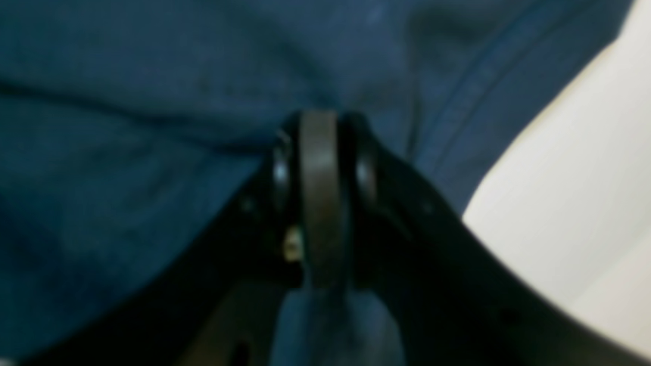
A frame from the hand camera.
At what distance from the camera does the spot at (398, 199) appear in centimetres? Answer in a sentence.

It's roughly 8.2 centimeters from the lens.

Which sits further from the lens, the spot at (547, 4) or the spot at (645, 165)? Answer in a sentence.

I think the spot at (645, 165).

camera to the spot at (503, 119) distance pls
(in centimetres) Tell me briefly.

Depth: 12.8 centimeters.

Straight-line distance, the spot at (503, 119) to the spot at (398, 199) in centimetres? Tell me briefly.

Close to 6.6 centimeters.

